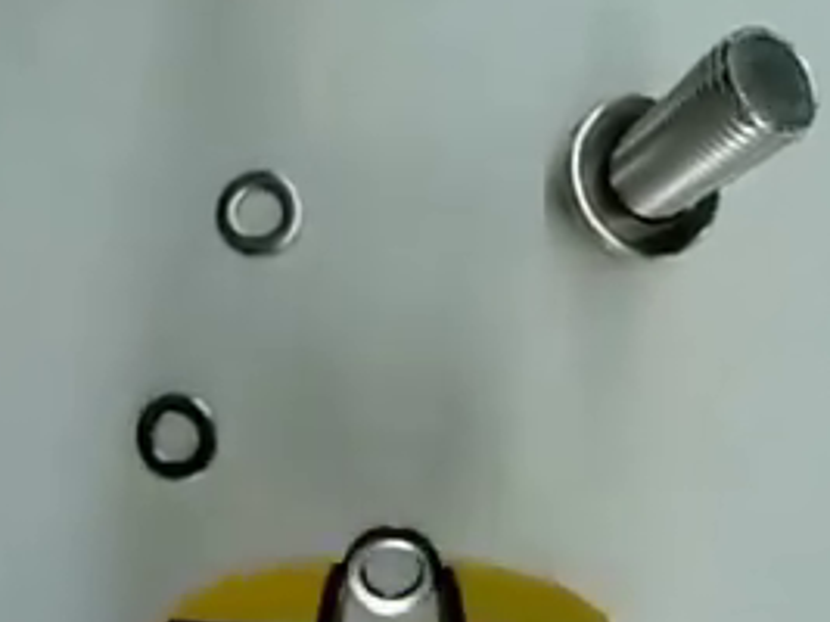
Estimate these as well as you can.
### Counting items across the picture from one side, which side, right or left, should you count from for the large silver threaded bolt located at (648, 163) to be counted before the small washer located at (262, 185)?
Right.

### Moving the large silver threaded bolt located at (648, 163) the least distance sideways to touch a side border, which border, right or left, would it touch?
Right.

